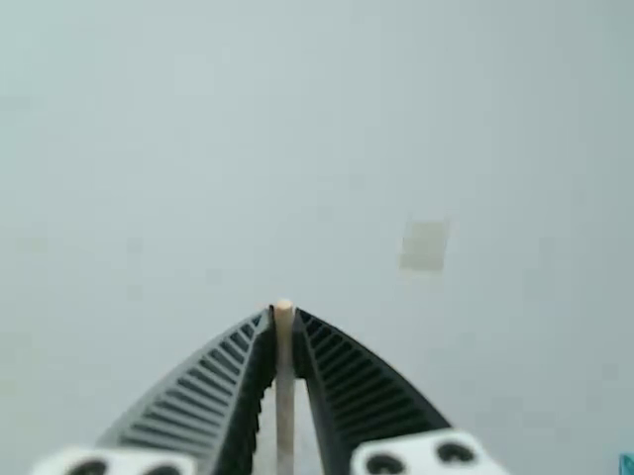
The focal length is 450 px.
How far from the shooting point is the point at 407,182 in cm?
54.5

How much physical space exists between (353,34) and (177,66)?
206 mm

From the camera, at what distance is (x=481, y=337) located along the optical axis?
0.567m

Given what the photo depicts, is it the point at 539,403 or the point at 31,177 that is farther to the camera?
the point at 539,403

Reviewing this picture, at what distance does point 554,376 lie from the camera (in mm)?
584

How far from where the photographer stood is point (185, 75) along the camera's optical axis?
502 mm

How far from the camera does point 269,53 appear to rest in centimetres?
51.6

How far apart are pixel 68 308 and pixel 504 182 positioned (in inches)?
20.94

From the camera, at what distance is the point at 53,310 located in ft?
1.595

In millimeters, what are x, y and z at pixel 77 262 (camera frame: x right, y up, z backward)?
(-259, -27, -490)

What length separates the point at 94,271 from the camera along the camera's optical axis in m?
0.493

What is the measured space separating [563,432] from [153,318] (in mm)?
539

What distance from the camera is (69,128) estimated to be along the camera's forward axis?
1.590 feet

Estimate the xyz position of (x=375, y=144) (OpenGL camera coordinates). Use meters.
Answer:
(0.073, 0.112, -0.538)

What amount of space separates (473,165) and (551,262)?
16.4 cm

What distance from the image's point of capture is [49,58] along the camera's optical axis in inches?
18.87

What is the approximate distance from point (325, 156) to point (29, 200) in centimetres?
32.6

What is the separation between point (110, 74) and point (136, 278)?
0.225m

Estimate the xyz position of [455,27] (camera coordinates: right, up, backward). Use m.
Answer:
(0.169, 0.256, -0.545)
